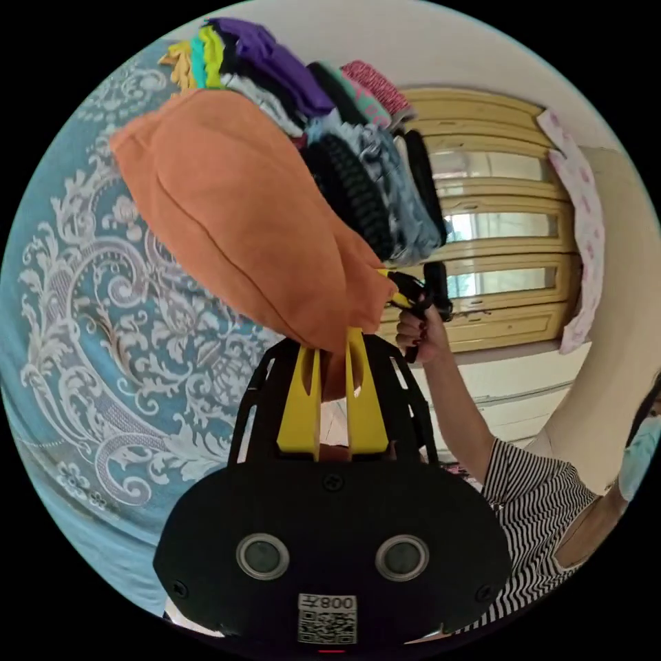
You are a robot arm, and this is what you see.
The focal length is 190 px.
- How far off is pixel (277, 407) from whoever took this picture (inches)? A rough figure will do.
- approximately 3 inches
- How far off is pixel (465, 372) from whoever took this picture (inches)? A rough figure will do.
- approximately 66 inches
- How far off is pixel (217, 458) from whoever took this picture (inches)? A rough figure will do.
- approximately 10 inches
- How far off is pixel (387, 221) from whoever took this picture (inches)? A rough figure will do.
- approximately 19 inches
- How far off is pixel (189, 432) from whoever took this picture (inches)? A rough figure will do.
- approximately 9 inches
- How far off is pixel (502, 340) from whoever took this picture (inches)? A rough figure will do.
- approximately 56 inches
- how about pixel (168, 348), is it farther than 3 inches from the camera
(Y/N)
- Y
